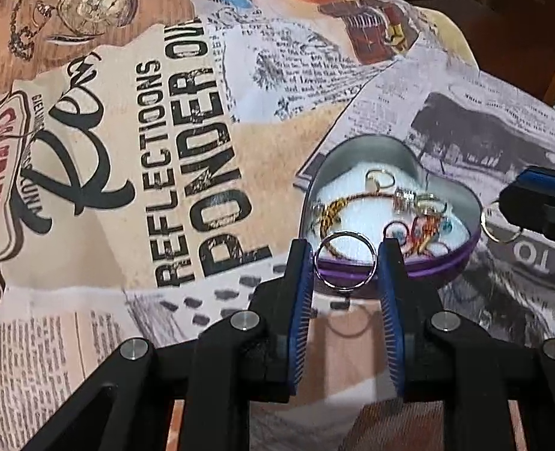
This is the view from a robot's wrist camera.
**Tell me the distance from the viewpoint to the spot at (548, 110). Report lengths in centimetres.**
26.9 centimetres

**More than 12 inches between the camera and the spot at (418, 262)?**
no

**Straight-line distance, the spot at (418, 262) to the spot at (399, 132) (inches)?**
5.2 inches

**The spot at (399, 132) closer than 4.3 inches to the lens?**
no

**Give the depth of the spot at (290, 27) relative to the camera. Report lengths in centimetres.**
35.4 centimetres

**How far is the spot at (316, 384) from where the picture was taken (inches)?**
6.6 inches

